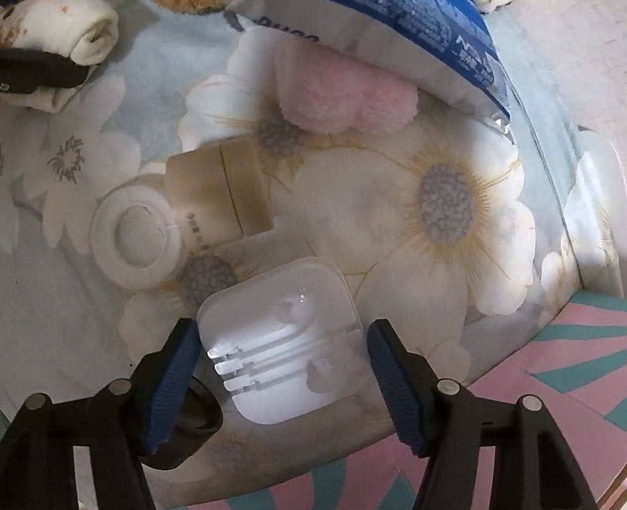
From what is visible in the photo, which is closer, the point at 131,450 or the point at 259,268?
the point at 131,450

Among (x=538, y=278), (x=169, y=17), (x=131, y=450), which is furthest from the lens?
(x=538, y=278)

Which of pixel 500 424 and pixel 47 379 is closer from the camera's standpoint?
pixel 500 424

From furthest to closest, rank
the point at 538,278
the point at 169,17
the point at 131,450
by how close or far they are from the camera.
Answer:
1. the point at 538,278
2. the point at 169,17
3. the point at 131,450

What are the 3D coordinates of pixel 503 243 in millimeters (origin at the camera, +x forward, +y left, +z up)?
(118, -83, 4)

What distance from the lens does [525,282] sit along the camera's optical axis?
0.122m

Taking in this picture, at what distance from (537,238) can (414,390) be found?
0.102 meters

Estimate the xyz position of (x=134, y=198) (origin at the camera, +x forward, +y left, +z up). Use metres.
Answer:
(0.095, 0.063, 0.020)

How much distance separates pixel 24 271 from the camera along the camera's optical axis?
0.091 metres

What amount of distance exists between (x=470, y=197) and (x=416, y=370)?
2.80 inches

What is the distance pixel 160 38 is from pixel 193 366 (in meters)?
0.124

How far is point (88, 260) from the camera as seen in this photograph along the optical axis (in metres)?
0.095

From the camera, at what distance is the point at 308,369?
0.106m

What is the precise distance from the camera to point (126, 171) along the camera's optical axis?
0.307 ft

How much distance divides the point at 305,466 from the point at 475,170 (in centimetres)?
14.6

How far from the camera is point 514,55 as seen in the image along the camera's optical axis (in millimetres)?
110

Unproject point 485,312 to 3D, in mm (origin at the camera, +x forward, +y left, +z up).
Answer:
(120, -76, -25)

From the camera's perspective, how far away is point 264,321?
0.333 feet

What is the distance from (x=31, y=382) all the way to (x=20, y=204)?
0.290 feet

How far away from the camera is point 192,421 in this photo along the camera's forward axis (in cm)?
10.2

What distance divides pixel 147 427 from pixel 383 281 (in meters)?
0.089

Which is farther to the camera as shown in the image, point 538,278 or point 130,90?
point 538,278

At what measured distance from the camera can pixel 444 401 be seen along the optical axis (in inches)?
2.80
